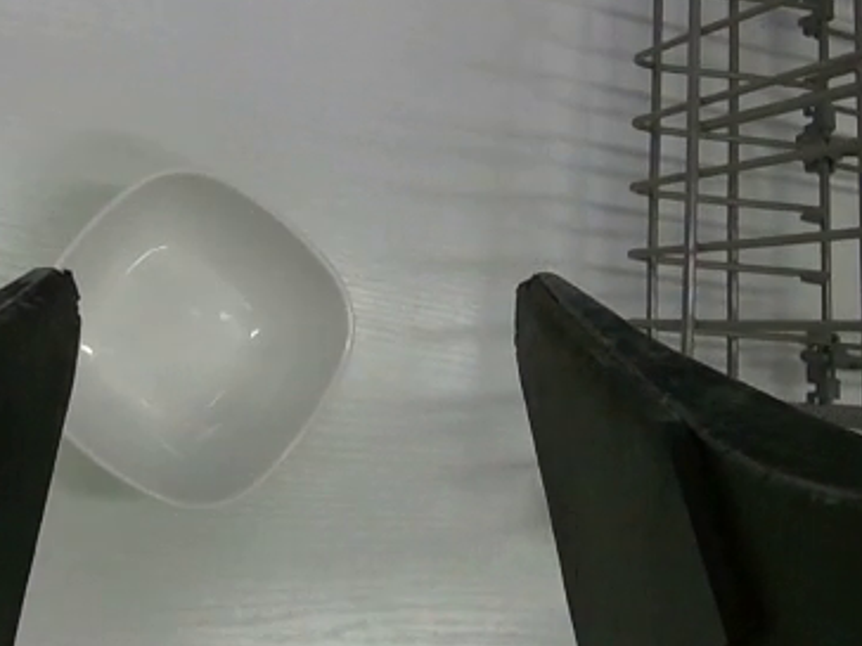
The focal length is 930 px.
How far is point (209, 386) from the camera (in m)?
0.352
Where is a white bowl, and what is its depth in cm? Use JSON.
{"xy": [216, 320], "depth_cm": 35.7}
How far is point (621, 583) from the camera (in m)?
0.097
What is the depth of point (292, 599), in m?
0.355
